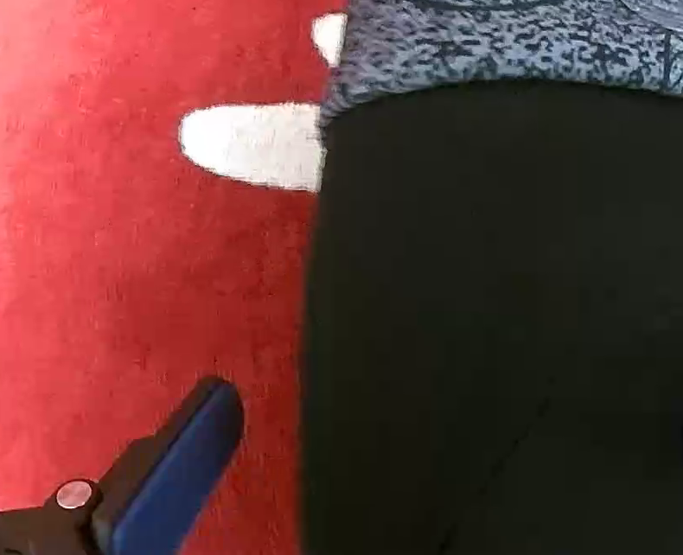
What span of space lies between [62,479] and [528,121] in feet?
0.581

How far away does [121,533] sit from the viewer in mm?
75

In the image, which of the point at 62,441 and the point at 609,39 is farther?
the point at 62,441

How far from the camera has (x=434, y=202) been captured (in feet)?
0.289

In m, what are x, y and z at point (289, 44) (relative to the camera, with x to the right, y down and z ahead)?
(-0.019, -0.073, 0.159)

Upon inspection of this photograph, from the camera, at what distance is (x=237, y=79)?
0.159 meters

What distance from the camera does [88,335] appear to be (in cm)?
15.5

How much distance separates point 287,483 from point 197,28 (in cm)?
14.6

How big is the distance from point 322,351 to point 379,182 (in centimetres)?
3.1

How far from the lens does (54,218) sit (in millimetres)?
158

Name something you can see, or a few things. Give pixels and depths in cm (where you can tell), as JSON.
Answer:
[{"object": "pants", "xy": [632, 312]}, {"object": "red blanket", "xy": [53, 122], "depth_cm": 16.1}]

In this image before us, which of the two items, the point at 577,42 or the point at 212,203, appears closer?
the point at 577,42

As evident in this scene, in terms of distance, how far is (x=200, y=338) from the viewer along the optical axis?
0.154 meters

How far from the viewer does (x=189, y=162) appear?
0.157 m

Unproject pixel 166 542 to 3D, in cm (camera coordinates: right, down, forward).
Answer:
(-3.5, 5.0, 8.9)

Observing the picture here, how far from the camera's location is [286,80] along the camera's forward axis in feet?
0.519

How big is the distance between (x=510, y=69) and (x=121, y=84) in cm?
13.5

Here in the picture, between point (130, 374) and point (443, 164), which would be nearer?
point (443, 164)
